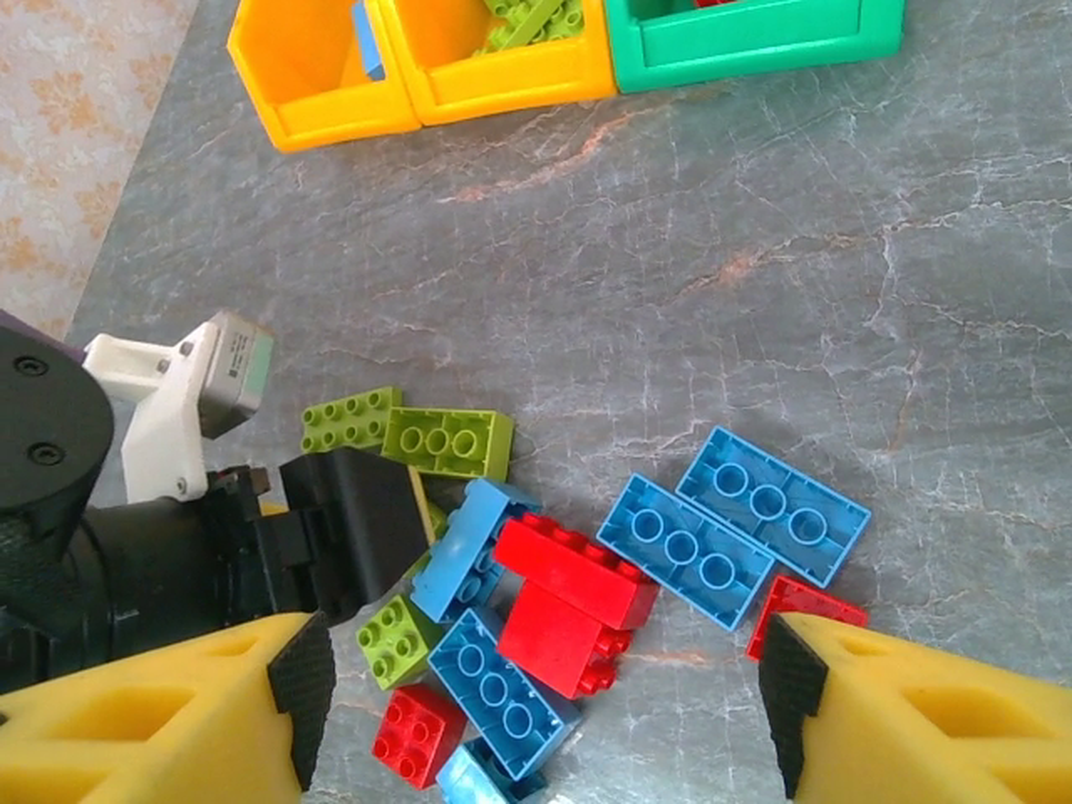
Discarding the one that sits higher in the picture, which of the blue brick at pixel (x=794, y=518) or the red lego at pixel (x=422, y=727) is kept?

The red lego.

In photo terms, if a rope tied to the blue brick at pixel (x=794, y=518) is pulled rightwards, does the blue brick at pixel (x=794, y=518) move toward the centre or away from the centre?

Away from the centre.

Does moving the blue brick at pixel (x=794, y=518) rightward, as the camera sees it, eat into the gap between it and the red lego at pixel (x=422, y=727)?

No.

